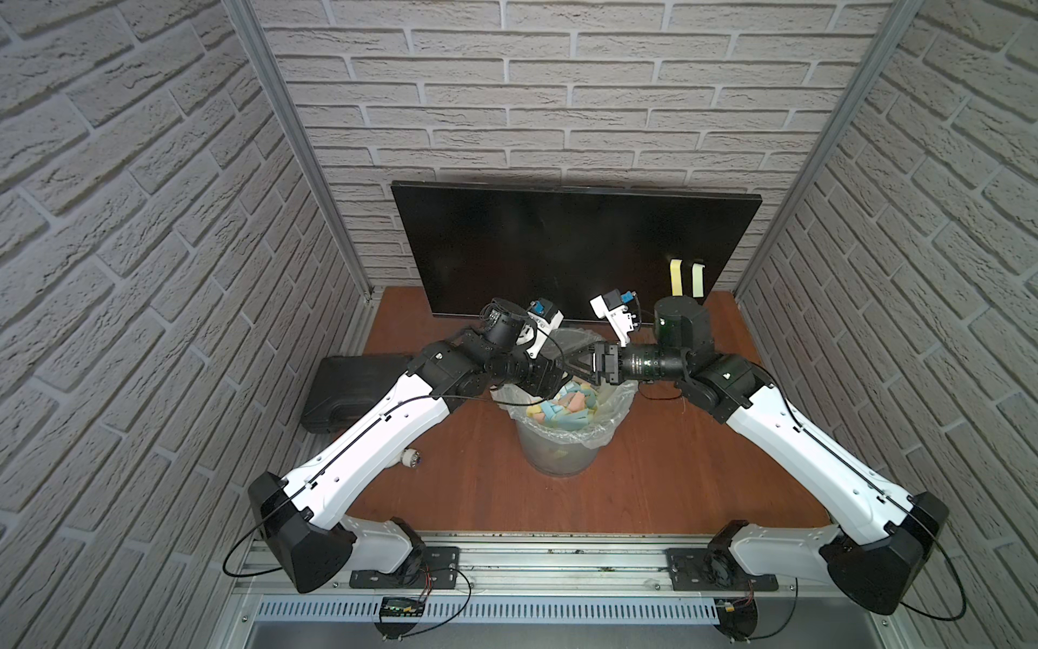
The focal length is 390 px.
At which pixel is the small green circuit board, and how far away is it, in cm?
(391, 606), 73.4 cm
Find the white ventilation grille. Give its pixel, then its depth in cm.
(351, 610), 71.5 cm
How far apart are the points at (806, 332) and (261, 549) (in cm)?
131.1
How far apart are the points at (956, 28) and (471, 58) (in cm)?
81.5
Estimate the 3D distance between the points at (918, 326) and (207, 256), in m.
1.218
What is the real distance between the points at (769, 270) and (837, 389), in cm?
39.0
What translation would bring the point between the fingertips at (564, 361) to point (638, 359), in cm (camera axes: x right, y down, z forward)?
10.4, -0.9, -7.4
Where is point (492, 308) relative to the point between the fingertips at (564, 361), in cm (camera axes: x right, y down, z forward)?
-10.7, -8.2, -12.5
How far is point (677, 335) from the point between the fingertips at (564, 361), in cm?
19.6
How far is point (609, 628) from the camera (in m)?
0.696
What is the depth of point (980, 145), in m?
0.586
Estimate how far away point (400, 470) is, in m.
0.878
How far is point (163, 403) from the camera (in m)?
0.579
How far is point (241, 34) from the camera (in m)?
0.724
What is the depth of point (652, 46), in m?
0.759
